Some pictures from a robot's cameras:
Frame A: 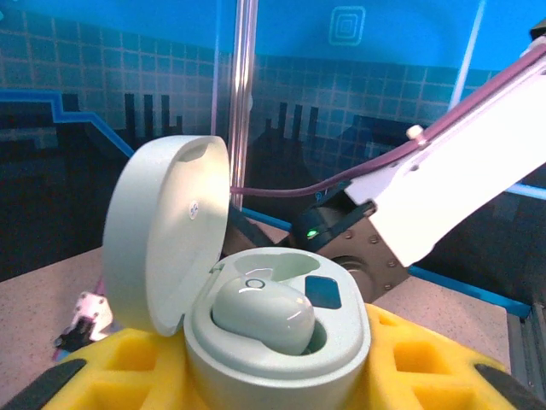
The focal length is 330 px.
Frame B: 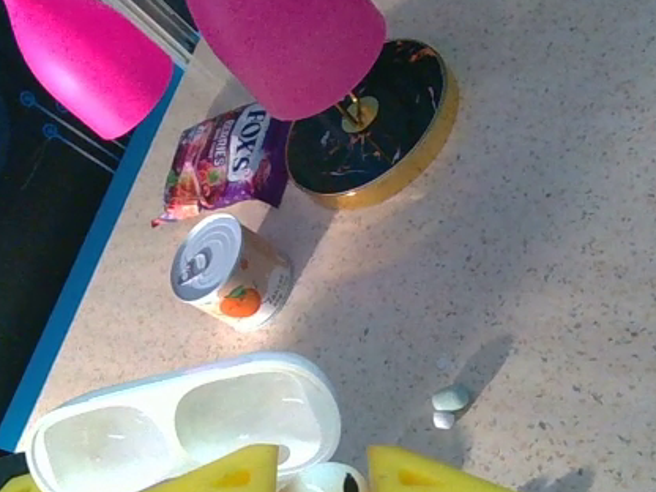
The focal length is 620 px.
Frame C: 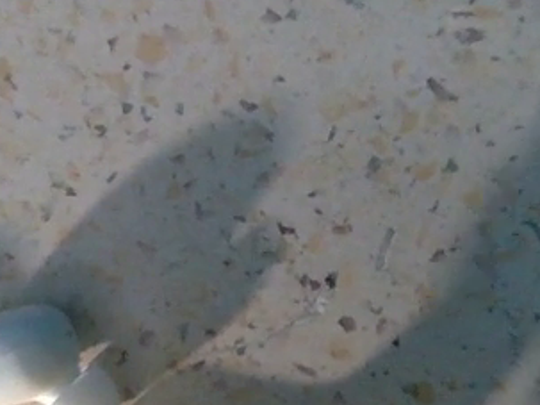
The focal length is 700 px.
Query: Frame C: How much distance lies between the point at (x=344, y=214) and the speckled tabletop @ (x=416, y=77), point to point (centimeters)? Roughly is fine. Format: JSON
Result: {"estimate_cm": 2}
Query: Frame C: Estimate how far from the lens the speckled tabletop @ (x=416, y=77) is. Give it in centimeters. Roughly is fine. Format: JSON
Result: {"estimate_cm": 10}
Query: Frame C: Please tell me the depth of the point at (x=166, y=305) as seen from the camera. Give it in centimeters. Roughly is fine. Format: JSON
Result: {"estimate_cm": 10}
